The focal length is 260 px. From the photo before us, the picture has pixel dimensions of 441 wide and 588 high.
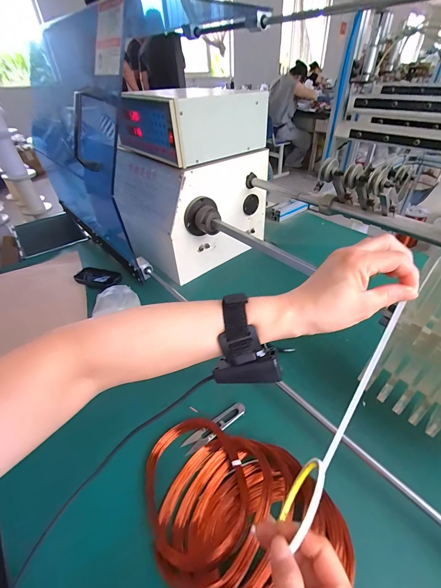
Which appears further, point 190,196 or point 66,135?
point 66,135

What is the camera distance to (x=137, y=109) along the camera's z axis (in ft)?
1.738

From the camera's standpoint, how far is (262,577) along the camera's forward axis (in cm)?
26.5

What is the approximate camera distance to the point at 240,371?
27.5cm

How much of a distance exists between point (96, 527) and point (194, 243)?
20.13 inches

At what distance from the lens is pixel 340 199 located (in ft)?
1.597

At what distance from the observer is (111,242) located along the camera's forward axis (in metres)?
0.792

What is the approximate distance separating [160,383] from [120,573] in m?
0.235

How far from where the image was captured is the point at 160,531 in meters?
0.314

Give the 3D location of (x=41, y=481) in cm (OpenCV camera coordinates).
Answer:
(-24.7, 25.9, 38.9)

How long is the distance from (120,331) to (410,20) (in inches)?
46.56

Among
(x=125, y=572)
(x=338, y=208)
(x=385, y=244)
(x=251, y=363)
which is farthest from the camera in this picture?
(x=338, y=208)

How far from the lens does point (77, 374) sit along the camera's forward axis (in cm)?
22.4

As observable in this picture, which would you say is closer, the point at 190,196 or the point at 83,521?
the point at 83,521

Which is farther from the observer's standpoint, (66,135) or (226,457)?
(66,135)

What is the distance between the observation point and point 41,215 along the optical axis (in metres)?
2.349

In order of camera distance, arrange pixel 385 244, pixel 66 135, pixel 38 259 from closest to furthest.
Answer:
pixel 385 244 < pixel 38 259 < pixel 66 135

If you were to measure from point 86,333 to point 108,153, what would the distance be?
0.722m

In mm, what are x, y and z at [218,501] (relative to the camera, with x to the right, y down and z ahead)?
(-1, 251, 330)

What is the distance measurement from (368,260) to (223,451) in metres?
0.315

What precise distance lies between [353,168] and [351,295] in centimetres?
27.9

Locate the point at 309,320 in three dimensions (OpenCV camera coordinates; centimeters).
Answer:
(7.9, 2.3, 23.0)

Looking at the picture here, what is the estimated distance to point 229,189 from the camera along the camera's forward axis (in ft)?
2.008
